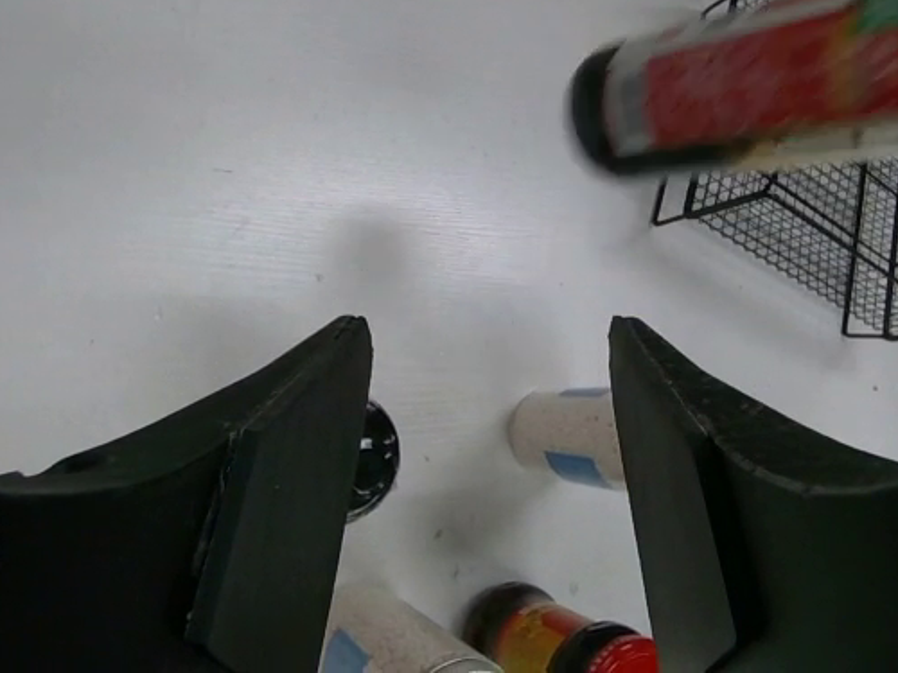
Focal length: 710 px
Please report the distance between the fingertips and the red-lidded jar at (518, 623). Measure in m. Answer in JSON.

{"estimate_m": 0.311}

